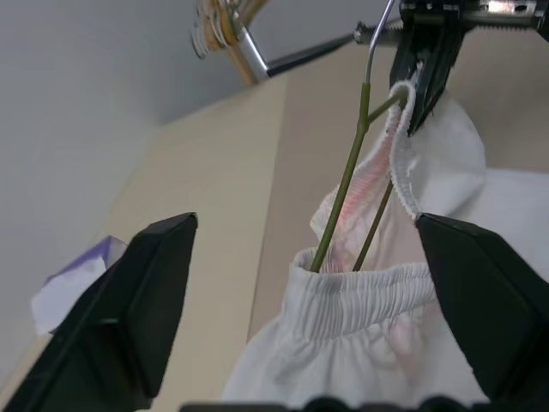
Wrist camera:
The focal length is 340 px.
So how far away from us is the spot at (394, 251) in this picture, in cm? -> ~30.5 cm
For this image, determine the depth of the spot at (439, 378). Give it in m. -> ~0.235 m
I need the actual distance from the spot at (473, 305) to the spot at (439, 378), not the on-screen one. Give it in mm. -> ~199 mm
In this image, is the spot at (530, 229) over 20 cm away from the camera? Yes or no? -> Yes
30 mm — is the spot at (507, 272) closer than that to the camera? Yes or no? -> No
